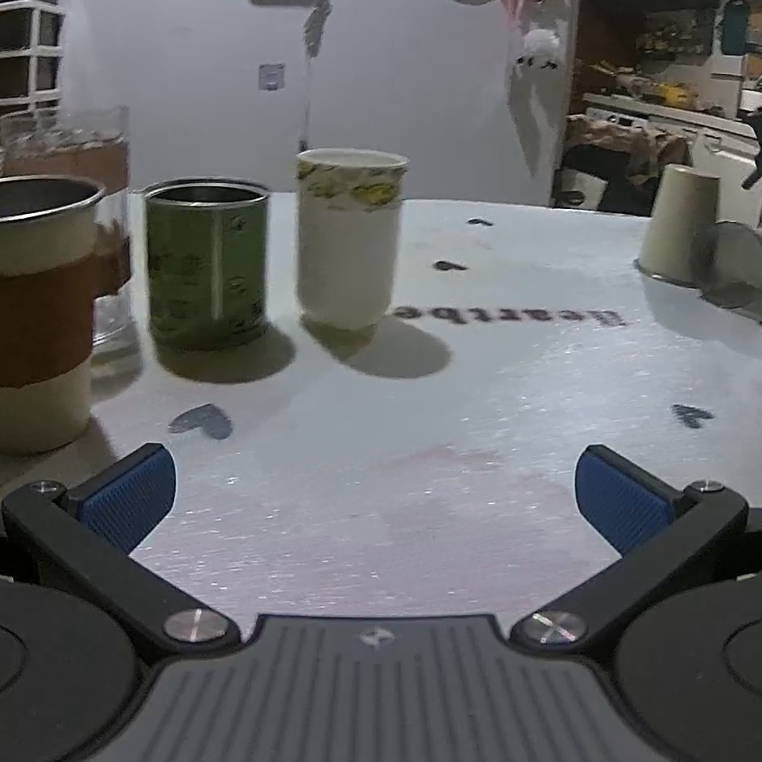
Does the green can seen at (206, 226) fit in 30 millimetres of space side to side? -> no
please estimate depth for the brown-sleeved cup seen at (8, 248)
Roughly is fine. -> 179 millimetres
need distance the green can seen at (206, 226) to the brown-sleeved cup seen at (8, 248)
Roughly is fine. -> 128 millimetres
